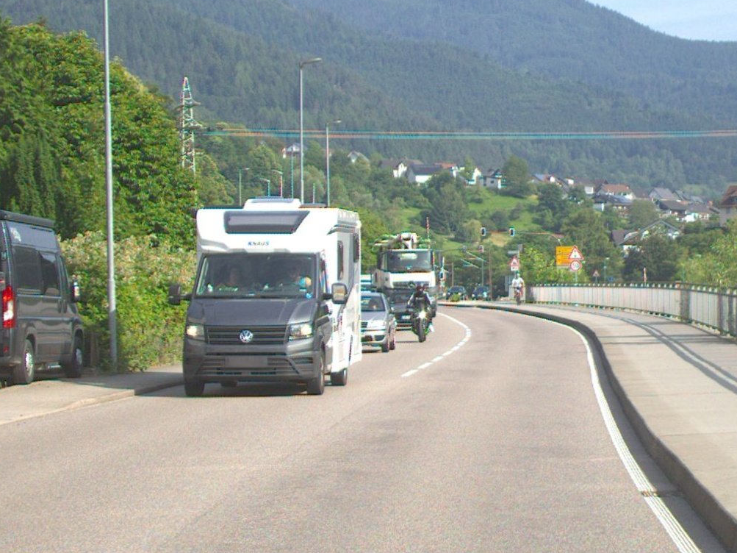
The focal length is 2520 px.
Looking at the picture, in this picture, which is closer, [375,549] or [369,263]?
[375,549]

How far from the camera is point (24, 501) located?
18198 mm

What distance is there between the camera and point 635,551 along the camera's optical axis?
15.0 metres

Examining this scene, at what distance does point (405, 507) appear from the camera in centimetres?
1781

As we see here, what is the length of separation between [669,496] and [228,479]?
353 centimetres

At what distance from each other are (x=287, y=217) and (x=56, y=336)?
4.05m

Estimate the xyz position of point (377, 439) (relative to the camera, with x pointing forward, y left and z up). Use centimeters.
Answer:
(2547, -9, -164)

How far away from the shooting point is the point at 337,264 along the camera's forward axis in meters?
40.2

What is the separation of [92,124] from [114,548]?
54430 millimetres

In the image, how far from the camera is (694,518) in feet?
56.3

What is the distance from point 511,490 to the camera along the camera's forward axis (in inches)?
762

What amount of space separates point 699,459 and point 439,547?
547 centimetres

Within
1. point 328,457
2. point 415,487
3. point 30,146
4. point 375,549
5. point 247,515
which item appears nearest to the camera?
point 375,549

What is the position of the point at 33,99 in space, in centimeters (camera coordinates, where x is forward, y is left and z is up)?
(6634, 874, 458)

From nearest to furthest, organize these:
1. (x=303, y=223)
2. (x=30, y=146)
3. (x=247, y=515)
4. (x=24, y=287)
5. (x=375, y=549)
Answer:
1. (x=375, y=549)
2. (x=247, y=515)
3. (x=24, y=287)
4. (x=303, y=223)
5. (x=30, y=146)

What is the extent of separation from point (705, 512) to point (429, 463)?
483cm

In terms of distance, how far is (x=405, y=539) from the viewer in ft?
51.6

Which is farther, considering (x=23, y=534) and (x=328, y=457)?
(x=328, y=457)

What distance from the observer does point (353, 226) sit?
38.3 meters

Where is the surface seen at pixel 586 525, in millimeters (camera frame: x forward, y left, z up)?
(16646, -1449, -1641)

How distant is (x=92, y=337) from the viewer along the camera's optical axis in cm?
3993

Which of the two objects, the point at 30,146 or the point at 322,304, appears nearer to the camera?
the point at 322,304

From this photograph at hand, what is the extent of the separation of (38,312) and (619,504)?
19.3m
